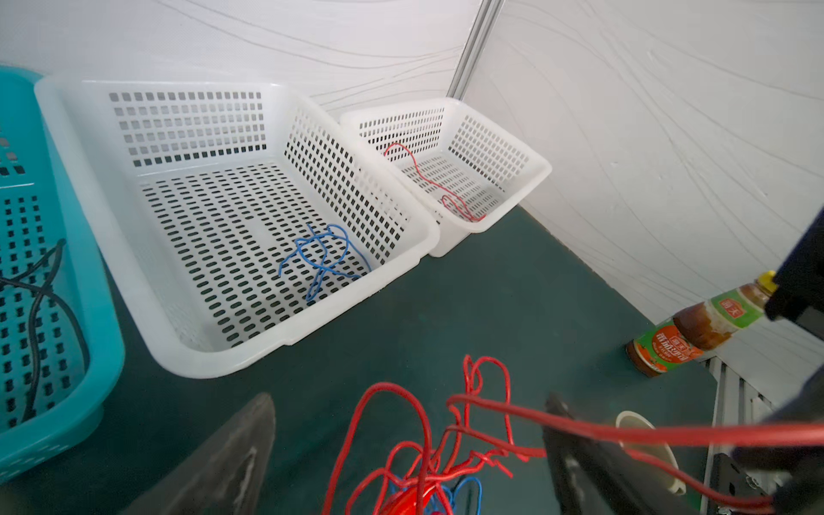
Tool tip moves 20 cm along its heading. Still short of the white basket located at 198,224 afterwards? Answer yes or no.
Yes.
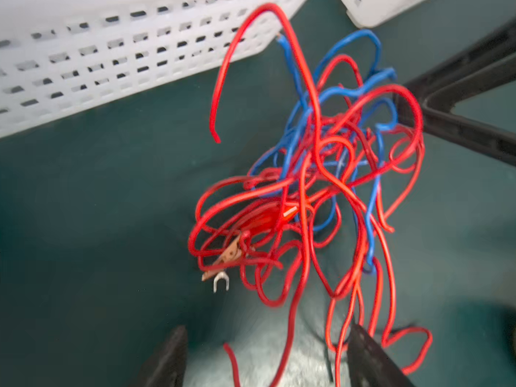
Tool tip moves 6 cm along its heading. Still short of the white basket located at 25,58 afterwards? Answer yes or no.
No.
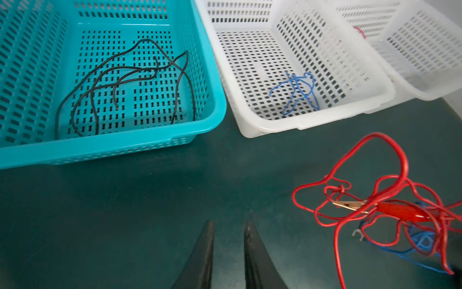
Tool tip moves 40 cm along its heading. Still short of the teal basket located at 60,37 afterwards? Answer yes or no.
No.
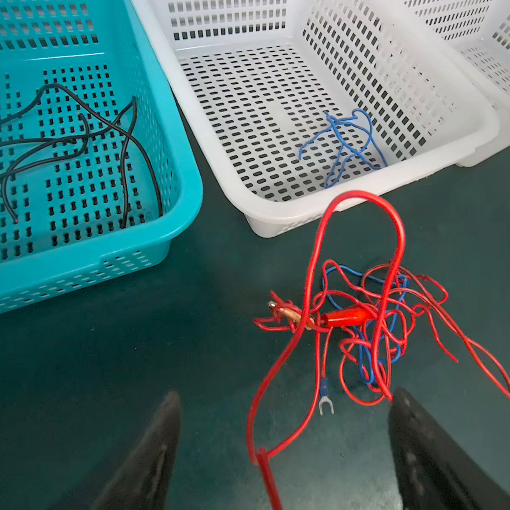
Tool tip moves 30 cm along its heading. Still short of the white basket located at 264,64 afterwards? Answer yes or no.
Yes.
